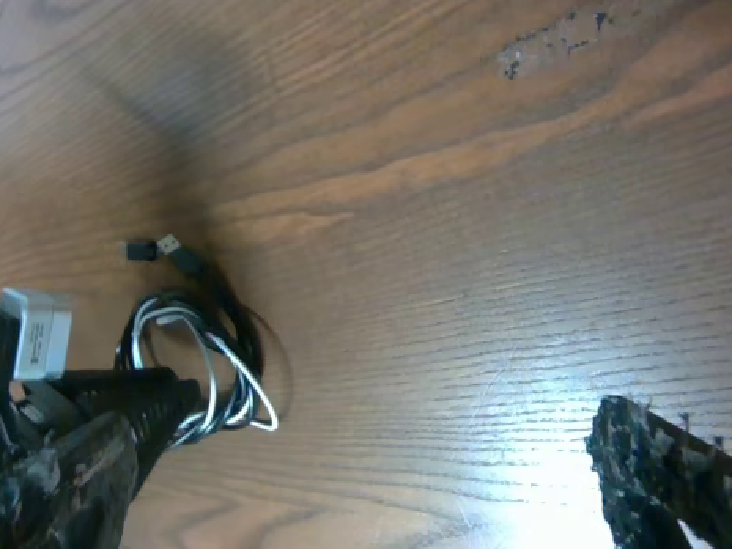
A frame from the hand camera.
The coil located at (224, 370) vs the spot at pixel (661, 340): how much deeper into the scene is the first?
Roughly 146mm
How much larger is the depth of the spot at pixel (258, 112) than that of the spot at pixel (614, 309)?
Roughly 84mm
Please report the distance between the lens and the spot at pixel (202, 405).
Roughly 370mm
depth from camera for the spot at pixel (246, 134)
Roughly 319mm
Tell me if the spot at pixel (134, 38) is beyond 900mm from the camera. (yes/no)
No
